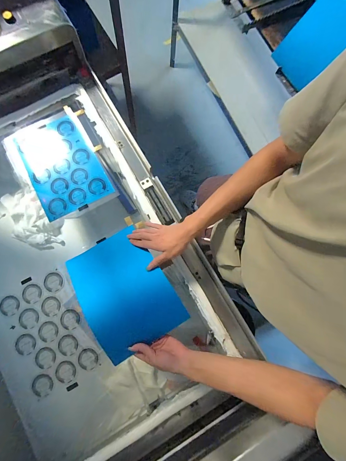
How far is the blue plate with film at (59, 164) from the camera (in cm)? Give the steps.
Endpoints: (37, 121), (82, 209)
Physical size ≈ 30.5 cm
Apparent size = sqrt((82 - 37)^2 + (209 - 121)^2) = 99 px
Focal length ≈ 220 px
Distance from the camera = focal length * physical size / apparent size = 220 * 30.5 / 99 = 67.8 cm
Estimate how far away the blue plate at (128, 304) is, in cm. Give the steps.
Endpoints: (92, 247), (152, 342)
Physical size ≈ 30.1 cm
Apparent size = sqrt((152 - 92)^2 + (342 - 247)^2) = 112 px
Distance from the camera = focal length * physical size / apparent size = 220 * 30.1 / 112 = 59.1 cm
